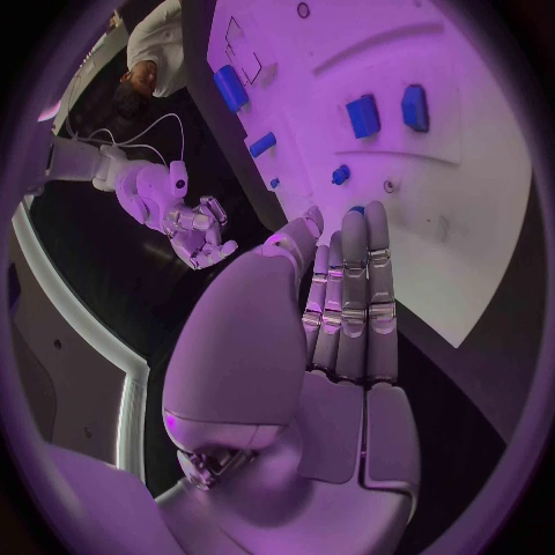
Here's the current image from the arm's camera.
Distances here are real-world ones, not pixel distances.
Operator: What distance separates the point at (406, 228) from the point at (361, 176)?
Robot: Straight-line distance, the point at (406, 228) to the point at (361, 176): 59 mm.
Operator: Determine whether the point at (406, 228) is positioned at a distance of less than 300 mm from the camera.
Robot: Yep
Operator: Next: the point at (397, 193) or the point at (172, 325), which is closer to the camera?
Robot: Between the point at (397, 193) and the point at (172, 325), the one that comes first in depth is the point at (397, 193).
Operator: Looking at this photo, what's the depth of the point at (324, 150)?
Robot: The point at (324, 150) lies at roughly 150 mm from the camera.
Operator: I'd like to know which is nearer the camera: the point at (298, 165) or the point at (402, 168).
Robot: Of the two, the point at (298, 165) and the point at (402, 168), the one nearest the camera is the point at (402, 168).
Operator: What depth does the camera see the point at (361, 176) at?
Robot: The depth of the point at (361, 176) is 131 mm.
